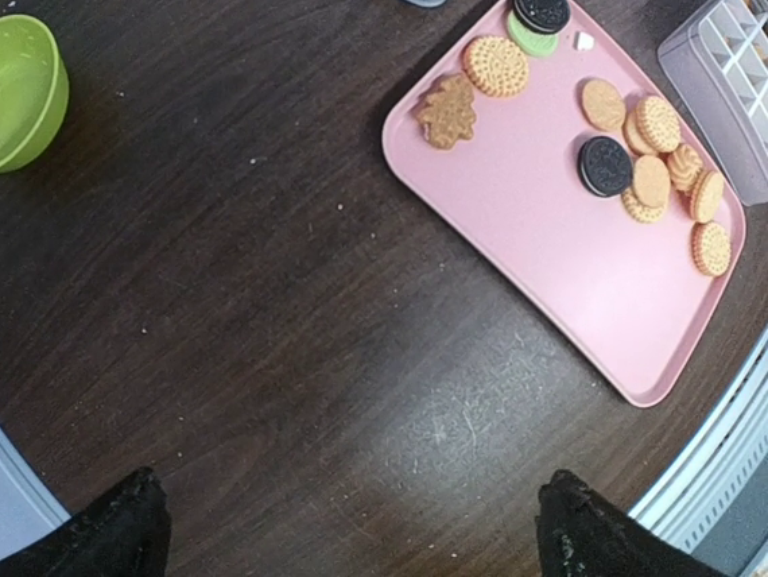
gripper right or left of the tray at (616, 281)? left
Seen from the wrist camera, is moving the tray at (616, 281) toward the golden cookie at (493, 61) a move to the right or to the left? left
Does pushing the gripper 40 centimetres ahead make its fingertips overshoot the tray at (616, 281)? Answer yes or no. yes
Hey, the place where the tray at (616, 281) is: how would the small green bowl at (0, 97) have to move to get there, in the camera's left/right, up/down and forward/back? 45.8 centimetres to the right, 13.5 centimetres down and 5.2 centimetres forward
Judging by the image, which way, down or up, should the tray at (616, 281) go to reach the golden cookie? up
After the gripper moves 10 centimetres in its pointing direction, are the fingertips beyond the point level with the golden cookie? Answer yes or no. no
